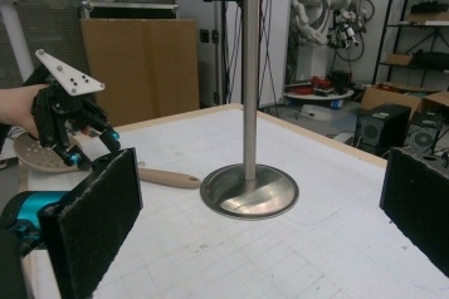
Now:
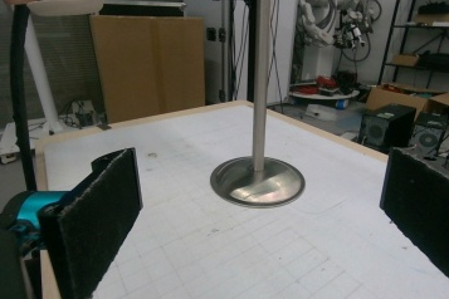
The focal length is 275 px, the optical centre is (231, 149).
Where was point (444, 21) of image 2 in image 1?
[436, 20]
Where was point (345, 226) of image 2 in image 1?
[341, 238]
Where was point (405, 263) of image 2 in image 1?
[405, 278]
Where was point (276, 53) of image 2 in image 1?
[269, 54]
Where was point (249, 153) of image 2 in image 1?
[240, 161]
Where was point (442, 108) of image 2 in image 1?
[436, 107]
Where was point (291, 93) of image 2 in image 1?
[285, 94]
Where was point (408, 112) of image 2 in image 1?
[403, 111]
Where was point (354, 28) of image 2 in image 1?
[347, 28]
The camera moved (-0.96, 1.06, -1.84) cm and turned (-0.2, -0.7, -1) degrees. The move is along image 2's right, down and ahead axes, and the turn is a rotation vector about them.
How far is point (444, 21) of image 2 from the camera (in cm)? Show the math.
In image 1: (436, 20)
Lens distortion: small
Corrected for the turn = (436, 20) rotated by (0.2, 0.7, 1) degrees = (444, 21)
Parallax in x = 444 - 444 = 0 px, too small to triangulate
Depth by eye: about 266.9 cm
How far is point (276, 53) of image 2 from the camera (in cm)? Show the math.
In image 1: (269, 54)
Lens distortion: small
Corrected for the turn = (269, 54) rotated by (0.2, 0.7, 1) degrees = (274, 53)
Parallax in x = 274 - 276 = -2 px, too small to triangulate
Depth by eye: about 282.1 cm
